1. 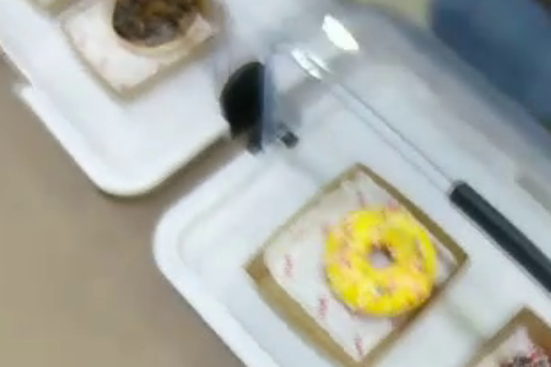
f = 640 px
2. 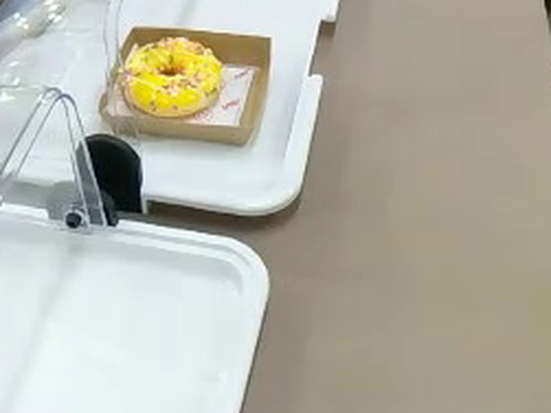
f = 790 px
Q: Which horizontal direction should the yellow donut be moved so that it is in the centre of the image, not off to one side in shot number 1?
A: left
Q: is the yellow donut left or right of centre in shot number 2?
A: left
